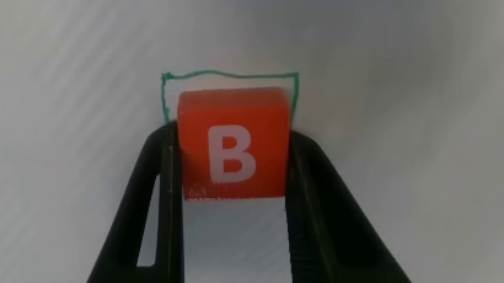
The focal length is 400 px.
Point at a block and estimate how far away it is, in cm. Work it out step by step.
Pixel: (234, 121)
Edges: (179, 146), (288, 141)
Span in pixels = √((288 - 179)² + (146 - 141)²) = 109 px
Real span ≈ 2.9 cm
Distance from the camera = focal length · real span / span in pixels = 400 · 2.9 / 109 = 10.6 cm
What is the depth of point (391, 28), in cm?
11.0
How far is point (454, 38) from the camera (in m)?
0.112
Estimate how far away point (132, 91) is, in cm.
11.7
